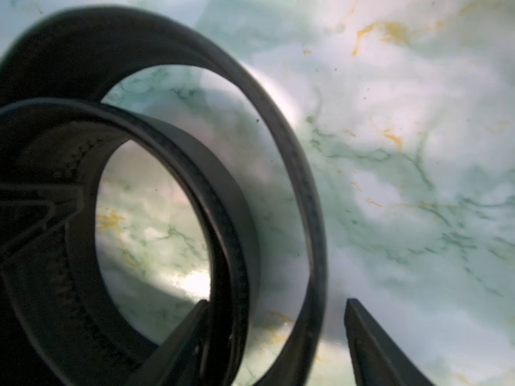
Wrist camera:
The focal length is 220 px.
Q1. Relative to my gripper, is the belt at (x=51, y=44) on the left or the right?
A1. left

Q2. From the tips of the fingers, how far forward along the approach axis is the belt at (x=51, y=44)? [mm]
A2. ~46 mm

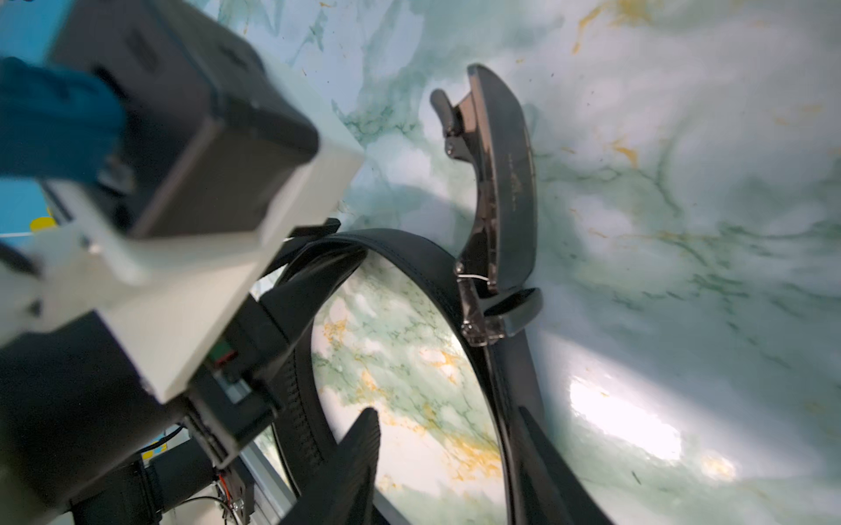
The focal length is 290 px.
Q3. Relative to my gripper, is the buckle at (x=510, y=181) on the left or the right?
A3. right

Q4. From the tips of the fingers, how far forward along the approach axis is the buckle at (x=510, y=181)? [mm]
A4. ~27 mm

